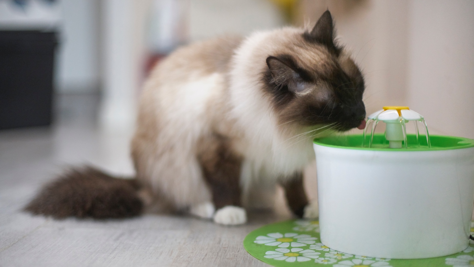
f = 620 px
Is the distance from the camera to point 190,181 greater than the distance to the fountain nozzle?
Yes.

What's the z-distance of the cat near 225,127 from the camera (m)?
0.862 meters.

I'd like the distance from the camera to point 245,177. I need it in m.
0.897 meters.

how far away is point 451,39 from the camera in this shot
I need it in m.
0.888 meters.

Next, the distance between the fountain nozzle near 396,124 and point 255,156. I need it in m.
0.204 meters.

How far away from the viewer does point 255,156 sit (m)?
0.860 meters.

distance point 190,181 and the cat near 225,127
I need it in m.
0.115 meters.

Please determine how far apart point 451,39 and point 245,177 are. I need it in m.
0.356 meters.

